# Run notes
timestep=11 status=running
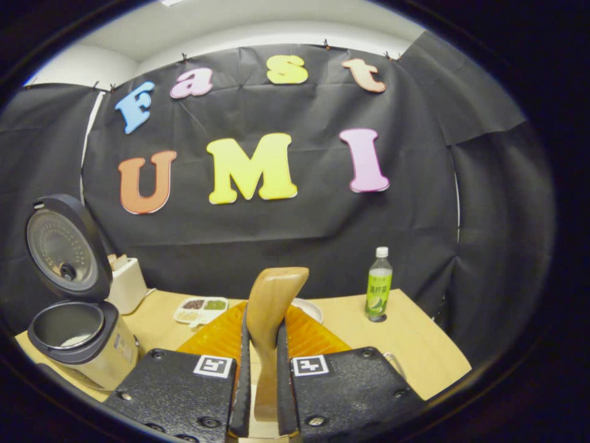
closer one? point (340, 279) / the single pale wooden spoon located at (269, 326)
Measured from the camera, the closer of point (340, 279) and the single pale wooden spoon located at (269, 326) is the single pale wooden spoon located at (269, 326).
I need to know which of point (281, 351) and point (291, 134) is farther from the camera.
Of point (281, 351) and point (291, 134), the more remote from the camera is point (291, 134).
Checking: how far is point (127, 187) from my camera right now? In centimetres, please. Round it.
Point (127, 187) appears at a camera distance of 67 cm.
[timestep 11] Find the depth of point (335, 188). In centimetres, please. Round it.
Measured from the camera, point (335, 188) is 79 cm away.
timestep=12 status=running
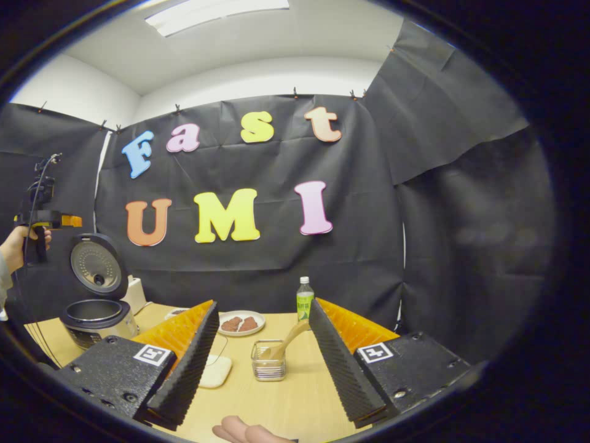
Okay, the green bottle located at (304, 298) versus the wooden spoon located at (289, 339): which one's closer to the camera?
Checking the green bottle located at (304, 298) against the wooden spoon located at (289, 339), the one with less depth is the wooden spoon.
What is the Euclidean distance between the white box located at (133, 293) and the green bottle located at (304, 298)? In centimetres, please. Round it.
The green bottle located at (304, 298) lies at a distance from the white box located at (133, 293) of about 78 cm.
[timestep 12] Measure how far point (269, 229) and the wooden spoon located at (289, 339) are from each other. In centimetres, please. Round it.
The segment joining point (269, 229) and the wooden spoon located at (289, 339) has a length of 74 cm.
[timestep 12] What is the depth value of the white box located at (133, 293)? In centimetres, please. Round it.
The distance from the camera to the white box located at (133, 293) comes out to 64 cm.
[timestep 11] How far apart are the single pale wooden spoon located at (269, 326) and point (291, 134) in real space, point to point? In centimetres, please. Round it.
The vector from the single pale wooden spoon located at (269, 326) to point (291, 134) has a length of 84 cm.
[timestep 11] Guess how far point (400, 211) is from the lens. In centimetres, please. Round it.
The estimated depth of point (400, 211) from the camera is 78 cm.
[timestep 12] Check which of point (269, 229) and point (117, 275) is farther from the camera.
Checking point (269, 229) against point (117, 275), the farther from the camera turns out to be point (269, 229).
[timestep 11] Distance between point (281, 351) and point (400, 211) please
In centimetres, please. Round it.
The actual distance between point (281, 351) and point (400, 211) is close to 85 cm.
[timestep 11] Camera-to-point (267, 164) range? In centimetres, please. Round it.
Measured from the camera, point (267, 164) is 78 cm away.
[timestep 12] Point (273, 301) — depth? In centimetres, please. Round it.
The range from the camera to point (273, 301) is 99 cm.
